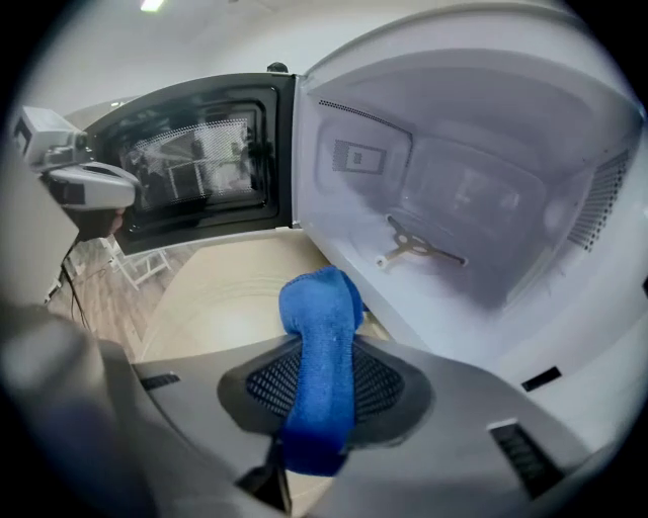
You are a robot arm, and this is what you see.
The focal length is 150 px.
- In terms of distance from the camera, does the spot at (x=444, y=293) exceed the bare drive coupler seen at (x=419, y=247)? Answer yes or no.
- no
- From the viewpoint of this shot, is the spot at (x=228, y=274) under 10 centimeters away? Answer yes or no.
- no
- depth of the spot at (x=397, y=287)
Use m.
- The camera is 0.147 meters from the spot at (x=397, y=287).
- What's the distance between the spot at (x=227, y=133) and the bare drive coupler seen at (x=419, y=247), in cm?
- About 32.8 centimeters, straight-line.
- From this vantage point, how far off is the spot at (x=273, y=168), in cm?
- 20.1 centimeters from the camera.
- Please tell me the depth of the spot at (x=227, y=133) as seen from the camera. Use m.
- I'd estimate 0.153 meters.
